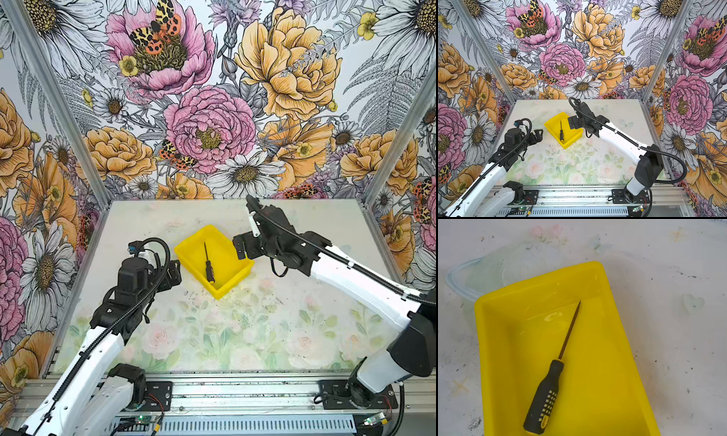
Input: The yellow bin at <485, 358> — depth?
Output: Approx. 316 mm.
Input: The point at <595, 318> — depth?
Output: Approx. 382 mm.
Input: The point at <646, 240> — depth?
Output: Approx. 425 mm.
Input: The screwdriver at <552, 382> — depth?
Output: Approx. 339 mm.
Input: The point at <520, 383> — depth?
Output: Approx. 367 mm.
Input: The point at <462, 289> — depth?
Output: Approx. 465 mm.
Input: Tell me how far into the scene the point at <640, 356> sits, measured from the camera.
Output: Approx. 350 mm.
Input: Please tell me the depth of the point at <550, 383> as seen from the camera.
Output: Approx. 337 mm.
